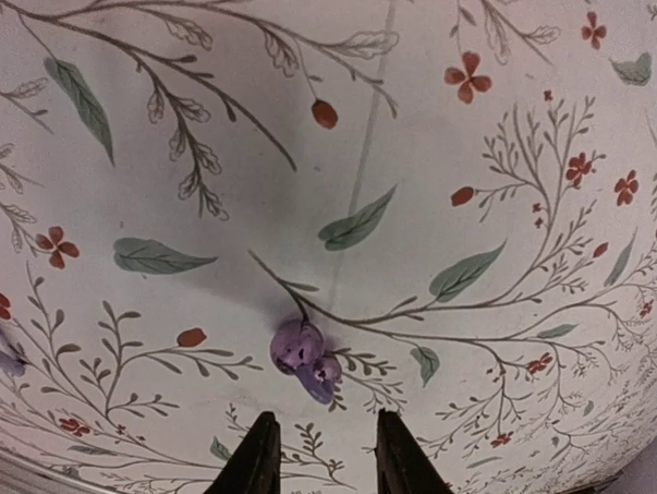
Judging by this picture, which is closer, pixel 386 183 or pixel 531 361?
pixel 386 183

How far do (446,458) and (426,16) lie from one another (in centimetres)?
22.6

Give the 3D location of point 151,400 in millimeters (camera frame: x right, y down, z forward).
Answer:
(-72, 63, 132)

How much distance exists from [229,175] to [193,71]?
1.13 inches

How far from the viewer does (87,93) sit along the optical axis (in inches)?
3.02

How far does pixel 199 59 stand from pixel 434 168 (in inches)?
2.77

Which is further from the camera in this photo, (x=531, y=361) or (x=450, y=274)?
(x=531, y=361)

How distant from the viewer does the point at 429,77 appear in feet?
0.295

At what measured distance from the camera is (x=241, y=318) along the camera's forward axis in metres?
0.118

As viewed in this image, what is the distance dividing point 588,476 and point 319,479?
1.369 feet

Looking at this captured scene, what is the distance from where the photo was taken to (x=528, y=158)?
0.348ft

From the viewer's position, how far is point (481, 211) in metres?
0.112

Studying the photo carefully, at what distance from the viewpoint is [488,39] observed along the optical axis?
0.086 metres

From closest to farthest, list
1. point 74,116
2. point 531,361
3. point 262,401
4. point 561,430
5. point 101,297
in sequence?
point 74,116
point 101,297
point 262,401
point 531,361
point 561,430

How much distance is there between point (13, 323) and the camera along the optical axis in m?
0.105

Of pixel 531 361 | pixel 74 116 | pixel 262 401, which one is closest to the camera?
pixel 74 116

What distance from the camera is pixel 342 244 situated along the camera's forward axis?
11.1 cm

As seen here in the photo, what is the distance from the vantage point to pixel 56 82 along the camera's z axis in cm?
7.3

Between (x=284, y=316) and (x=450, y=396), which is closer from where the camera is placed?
(x=284, y=316)

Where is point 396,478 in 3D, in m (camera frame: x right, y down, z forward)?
(0.014, 0.049, 0.068)

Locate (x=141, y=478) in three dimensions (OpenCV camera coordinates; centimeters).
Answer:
(-10.5, 13.1, 16.4)

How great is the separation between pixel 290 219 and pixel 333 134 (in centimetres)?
2.7

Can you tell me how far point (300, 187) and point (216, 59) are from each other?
40 mm
